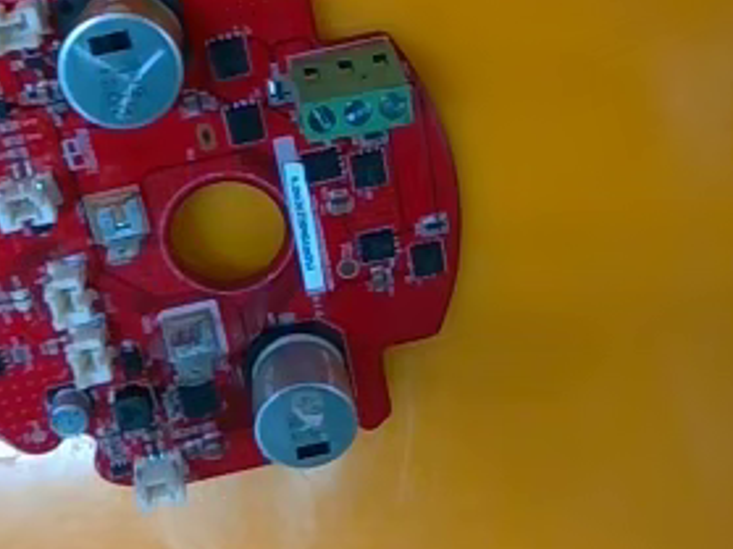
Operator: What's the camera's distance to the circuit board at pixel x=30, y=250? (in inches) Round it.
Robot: The camera is 6in from the circuit board at pixel x=30, y=250.
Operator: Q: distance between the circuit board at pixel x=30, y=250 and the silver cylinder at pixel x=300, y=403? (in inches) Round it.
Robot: Approximately 2in.
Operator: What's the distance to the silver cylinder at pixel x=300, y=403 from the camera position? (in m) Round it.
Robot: Maybe 0.16m.
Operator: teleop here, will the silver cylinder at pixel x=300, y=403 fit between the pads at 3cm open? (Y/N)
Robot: Y
